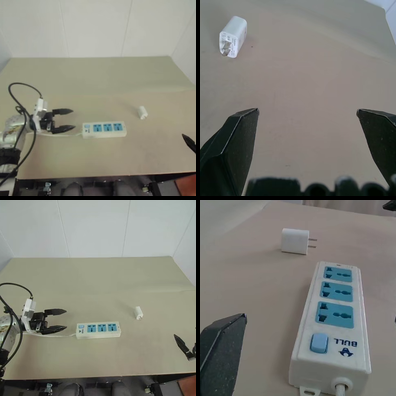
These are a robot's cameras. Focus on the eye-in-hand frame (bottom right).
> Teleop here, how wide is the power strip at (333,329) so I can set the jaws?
Something like 5.6 cm.
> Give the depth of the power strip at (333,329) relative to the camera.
Maybe 18.8 cm.
